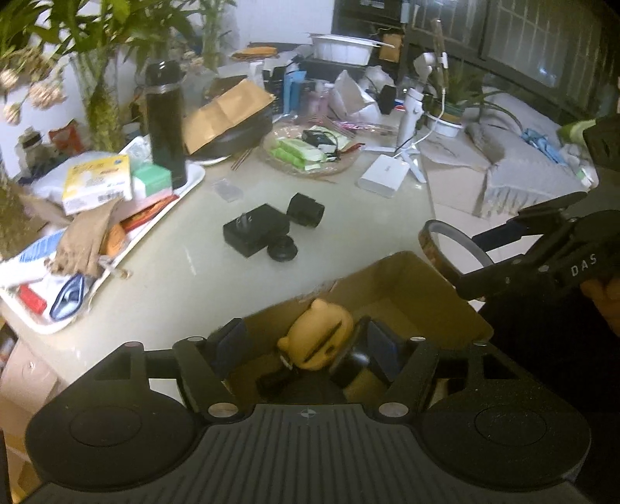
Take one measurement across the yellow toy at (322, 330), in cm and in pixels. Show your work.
Physical span ≈ 7.2 cm
Endpoints: (293, 365), (343, 307)
Span in pixels = √((343 - 293)² + (365 - 307)²) = 77 px
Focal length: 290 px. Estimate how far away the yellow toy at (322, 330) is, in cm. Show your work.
Depth = focal length × physical span / span in pixels = 290 × 7.2 / 77 = 27.1 cm
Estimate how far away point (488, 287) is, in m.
0.161
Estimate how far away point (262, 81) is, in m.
0.728
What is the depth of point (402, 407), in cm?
6.1
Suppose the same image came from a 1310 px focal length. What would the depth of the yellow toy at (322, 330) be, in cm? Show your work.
Depth = focal length × physical span / span in pixels = 1310 × 7.2 / 77 = 122.5 cm
